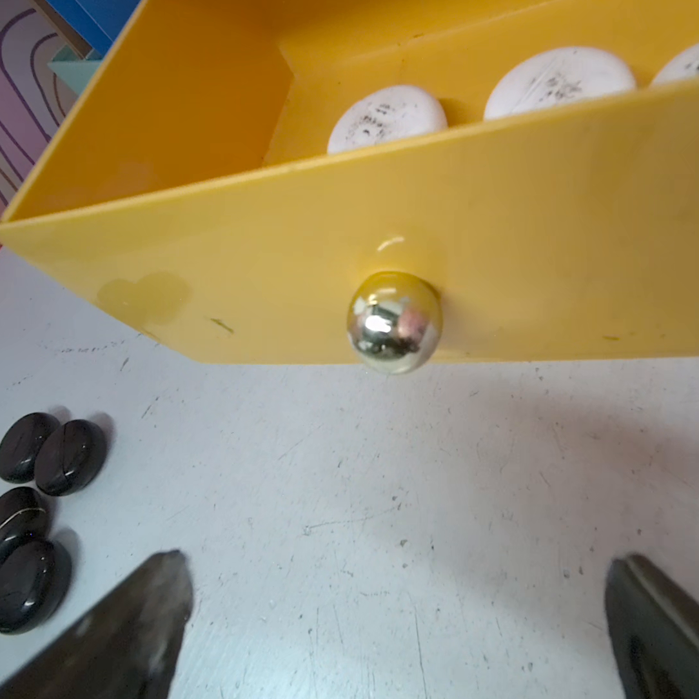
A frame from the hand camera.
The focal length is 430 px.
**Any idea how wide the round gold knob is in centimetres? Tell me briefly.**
2.2 cm

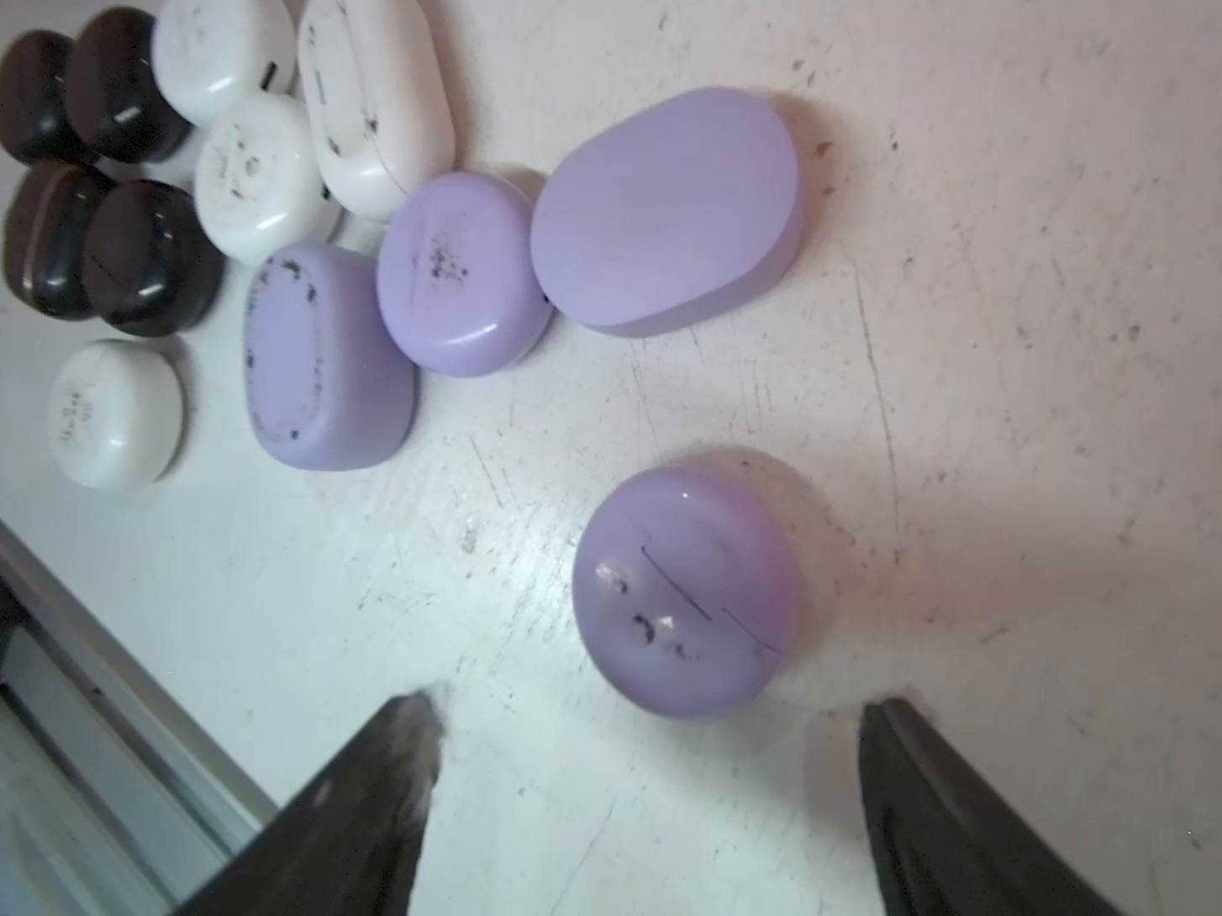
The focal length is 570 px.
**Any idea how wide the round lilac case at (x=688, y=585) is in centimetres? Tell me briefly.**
4.8 cm

